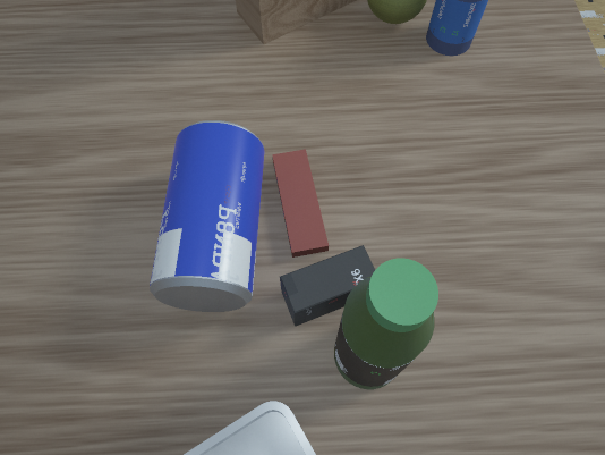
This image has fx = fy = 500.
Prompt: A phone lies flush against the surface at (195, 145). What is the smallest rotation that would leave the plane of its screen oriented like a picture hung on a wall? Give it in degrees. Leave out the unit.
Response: 71

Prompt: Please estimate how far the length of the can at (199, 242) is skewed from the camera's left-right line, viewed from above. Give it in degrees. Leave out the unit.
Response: 88

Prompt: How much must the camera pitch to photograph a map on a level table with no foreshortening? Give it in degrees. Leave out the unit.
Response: 25

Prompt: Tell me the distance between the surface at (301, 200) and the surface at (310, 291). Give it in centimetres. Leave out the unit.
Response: 8

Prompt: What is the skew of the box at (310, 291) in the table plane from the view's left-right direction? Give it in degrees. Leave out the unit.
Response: 22

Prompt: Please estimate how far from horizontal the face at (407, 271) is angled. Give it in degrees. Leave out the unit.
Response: 0

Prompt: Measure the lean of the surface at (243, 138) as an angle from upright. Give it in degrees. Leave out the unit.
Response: 51

